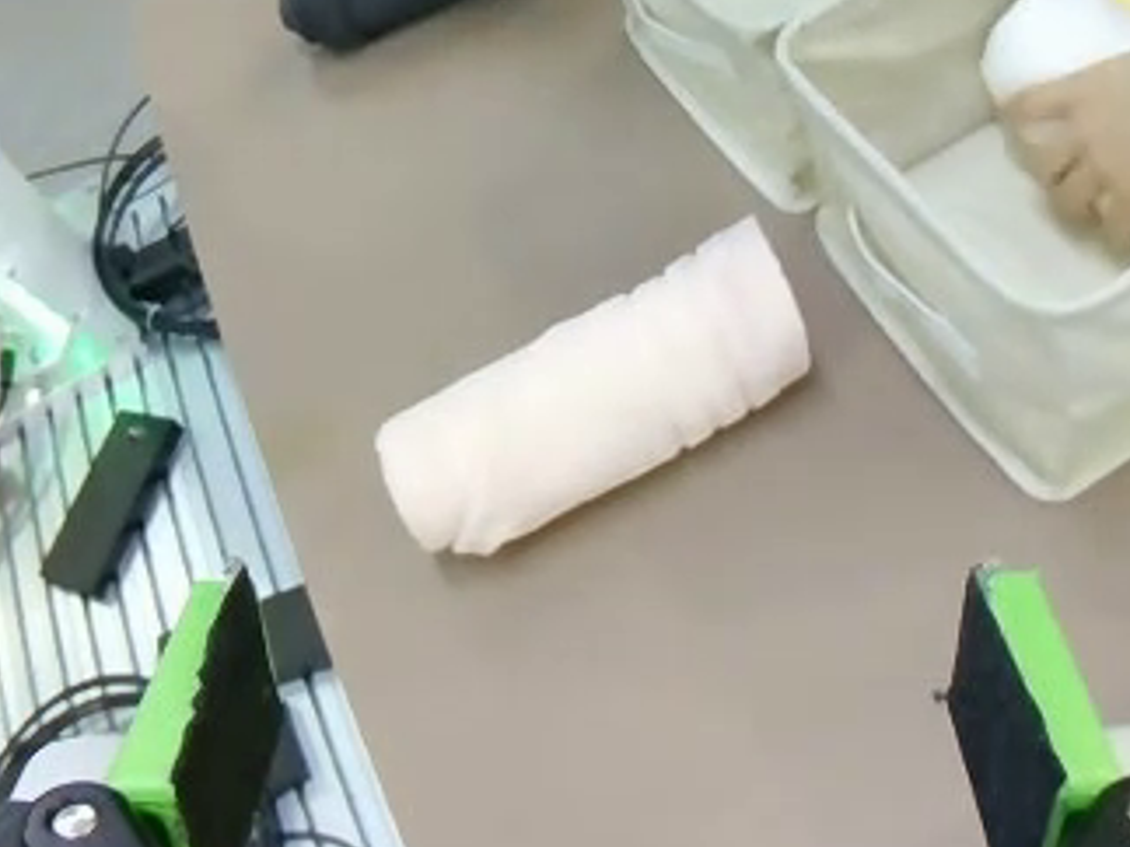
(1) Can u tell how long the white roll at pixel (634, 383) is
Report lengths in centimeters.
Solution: 21.0 cm
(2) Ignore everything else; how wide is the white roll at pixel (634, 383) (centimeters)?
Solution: 8.2 cm
